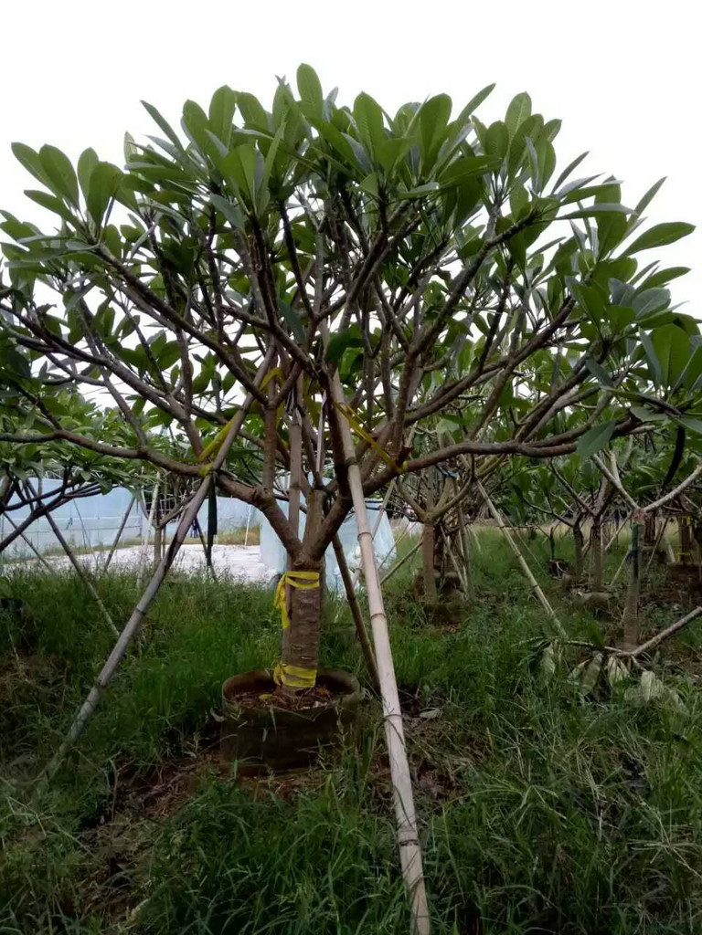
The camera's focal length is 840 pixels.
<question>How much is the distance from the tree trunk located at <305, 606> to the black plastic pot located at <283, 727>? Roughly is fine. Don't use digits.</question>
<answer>Fifty-five centimetres.</answer>
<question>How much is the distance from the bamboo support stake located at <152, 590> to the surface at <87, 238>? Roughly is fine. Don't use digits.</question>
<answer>One hundred fifty centimetres.</answer>
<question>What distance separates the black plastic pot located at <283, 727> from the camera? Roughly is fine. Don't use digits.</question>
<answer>Three hundred fifty-three centimetres.</answer>
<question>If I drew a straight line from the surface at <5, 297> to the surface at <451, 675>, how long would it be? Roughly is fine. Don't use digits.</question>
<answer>Three hundred five centimetres.</answer>
